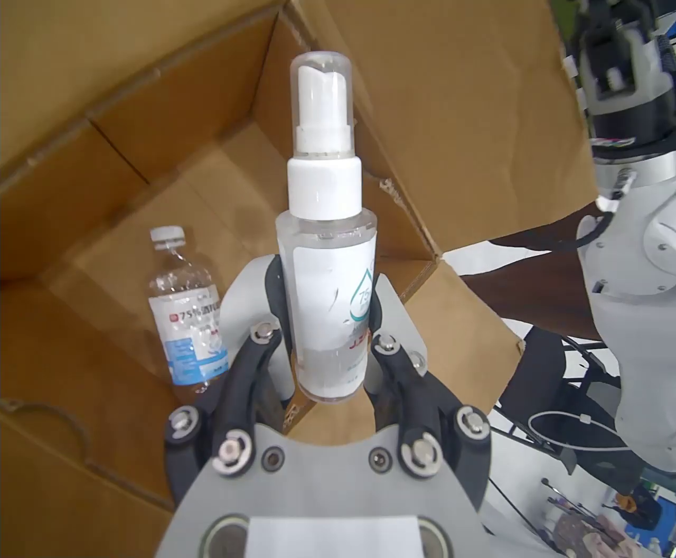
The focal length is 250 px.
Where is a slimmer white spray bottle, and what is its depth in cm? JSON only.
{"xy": [325, 233], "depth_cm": 9.6}
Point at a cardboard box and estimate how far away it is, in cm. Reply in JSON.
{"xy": [470, 138], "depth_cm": 17.2}
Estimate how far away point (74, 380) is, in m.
0.187
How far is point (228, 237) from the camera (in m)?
0.306
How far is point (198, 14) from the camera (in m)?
0.132
